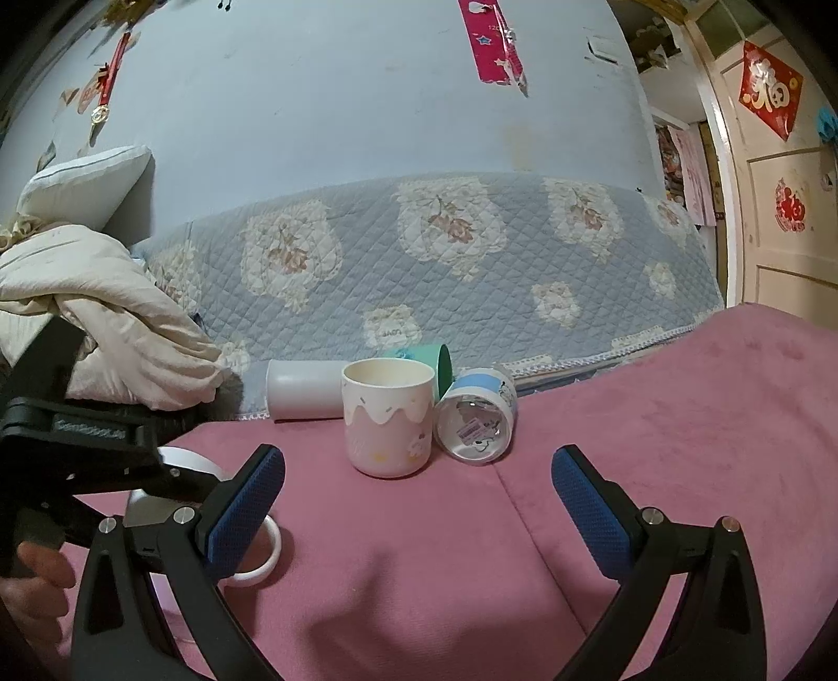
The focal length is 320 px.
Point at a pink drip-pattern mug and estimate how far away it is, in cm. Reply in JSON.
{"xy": [388, 393], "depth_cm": 24.5}
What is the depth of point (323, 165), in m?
0.56
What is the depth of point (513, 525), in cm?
20.7
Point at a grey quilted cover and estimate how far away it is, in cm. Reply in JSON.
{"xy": [539, 275], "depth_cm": 53.2}
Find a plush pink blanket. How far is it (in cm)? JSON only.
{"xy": [455, 571], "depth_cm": 16.8}
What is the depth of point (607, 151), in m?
0.59
